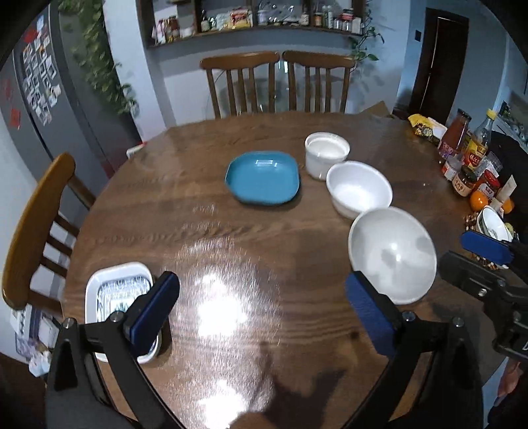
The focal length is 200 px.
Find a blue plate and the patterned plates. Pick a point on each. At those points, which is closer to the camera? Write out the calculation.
Blue plate: pixel (263, 181), depth: about 41.0 cm
Patterned plates: pixel (115, 293), depth: about 26.2 cm
Comparison: 26.2 < 41.0
Answer: patterned plates
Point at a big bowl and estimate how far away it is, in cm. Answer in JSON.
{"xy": [392, 254], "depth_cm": 28.4}
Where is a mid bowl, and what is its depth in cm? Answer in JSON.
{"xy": [359, 189], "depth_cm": 37.7}
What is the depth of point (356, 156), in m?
0.468
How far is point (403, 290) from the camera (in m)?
0.238
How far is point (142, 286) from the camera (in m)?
0.273
